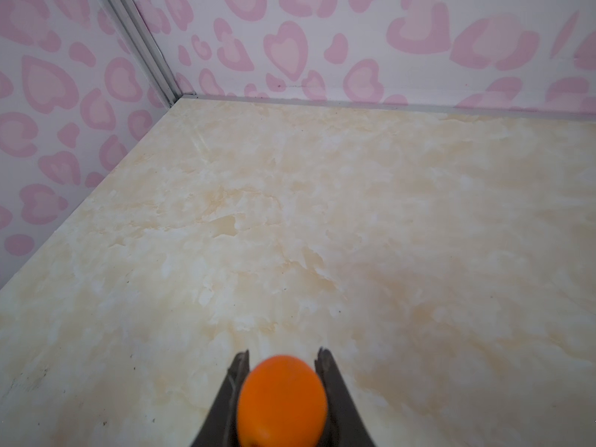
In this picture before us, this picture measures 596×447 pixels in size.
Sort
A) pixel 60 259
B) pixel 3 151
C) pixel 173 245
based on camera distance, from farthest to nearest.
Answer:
pixel 3 151 → pixel 60 259 → pixel 173 245

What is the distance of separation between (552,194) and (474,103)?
0.496 ft

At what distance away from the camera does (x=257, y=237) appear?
10.76 inches

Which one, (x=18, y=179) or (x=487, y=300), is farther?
(x=18, y=179)

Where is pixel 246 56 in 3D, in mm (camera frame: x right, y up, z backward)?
(-87, 259, -410)

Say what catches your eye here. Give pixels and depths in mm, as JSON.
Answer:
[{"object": "orange screwdriver", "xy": [282, 399], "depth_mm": 63}]

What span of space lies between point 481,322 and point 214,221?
268mm

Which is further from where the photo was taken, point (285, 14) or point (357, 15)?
point (285, 14)

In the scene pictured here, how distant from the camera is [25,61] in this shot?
0.33 metres

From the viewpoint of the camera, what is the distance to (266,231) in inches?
10.84

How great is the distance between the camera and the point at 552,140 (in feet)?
0.89

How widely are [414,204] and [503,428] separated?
16.7cm

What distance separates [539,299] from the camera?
7.79 inches

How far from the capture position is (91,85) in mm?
411

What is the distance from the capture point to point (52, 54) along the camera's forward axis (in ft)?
1.18

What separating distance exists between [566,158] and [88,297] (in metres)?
0.52

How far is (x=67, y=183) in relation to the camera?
41.1 centimetres

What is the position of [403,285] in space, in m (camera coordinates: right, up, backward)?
(0.089, -0.049, -0.220)
